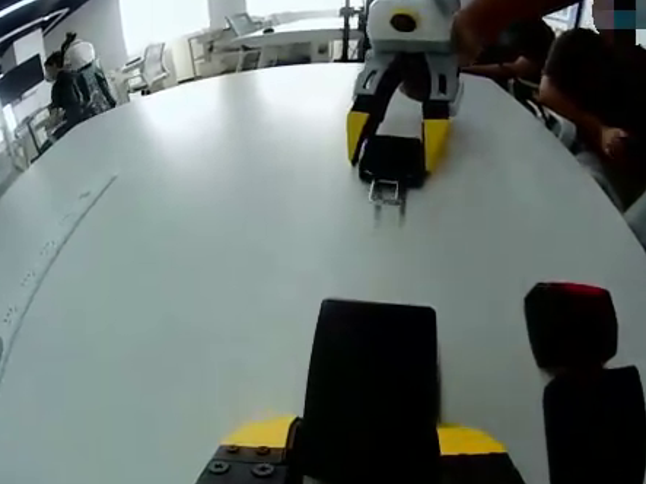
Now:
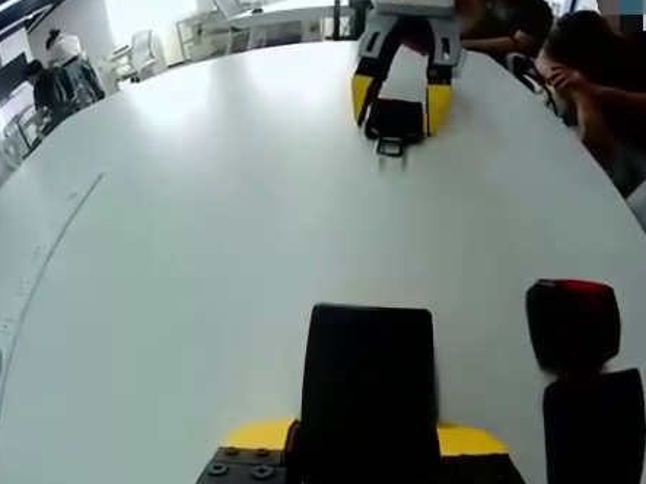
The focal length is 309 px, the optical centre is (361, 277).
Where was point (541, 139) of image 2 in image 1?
[539, 158]
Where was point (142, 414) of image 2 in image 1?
[140, 409]
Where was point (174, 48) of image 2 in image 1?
[185, 64]
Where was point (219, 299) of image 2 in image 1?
[224, 300]
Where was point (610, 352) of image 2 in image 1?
[608, 353]
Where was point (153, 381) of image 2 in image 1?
[154, 376]
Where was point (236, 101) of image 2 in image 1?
[245, 118]
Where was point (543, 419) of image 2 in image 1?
[544, 419]
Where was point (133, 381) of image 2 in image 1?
[133, 376]
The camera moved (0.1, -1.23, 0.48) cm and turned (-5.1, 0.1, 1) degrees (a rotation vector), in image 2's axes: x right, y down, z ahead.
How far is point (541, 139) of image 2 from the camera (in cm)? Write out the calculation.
In image 1: (539, 158)
Lens distortion: too large to triangulate
Depth by eye ≈ 26.8 cm
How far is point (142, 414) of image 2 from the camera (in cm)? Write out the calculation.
In image 1: (140, 409)
Lens distortion: too large to triangulate
Depth by eye ≈ 11.8 cm
